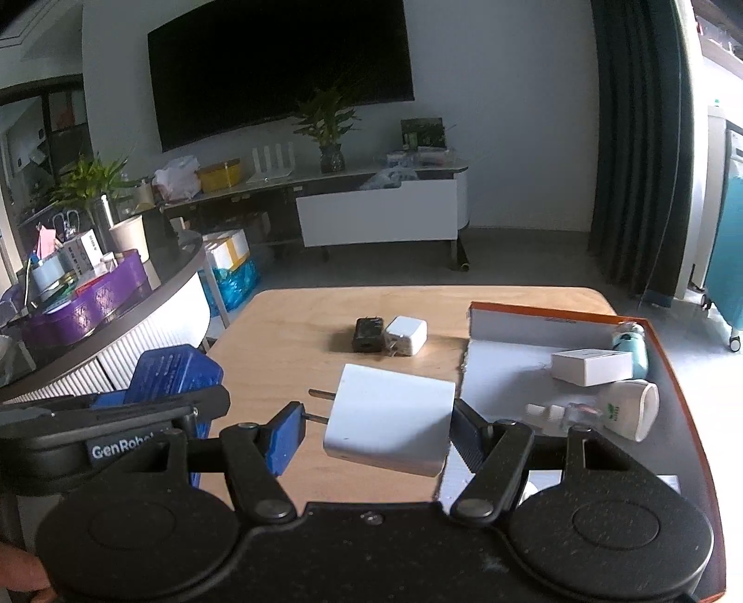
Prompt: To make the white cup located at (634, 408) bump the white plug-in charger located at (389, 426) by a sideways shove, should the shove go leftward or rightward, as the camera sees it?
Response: leftward

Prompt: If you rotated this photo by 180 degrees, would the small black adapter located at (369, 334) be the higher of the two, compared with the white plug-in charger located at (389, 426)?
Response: no

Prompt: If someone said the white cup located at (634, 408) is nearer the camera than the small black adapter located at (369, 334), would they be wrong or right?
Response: right

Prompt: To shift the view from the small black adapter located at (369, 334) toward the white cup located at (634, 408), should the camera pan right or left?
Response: right

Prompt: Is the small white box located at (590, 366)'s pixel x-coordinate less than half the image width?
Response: no

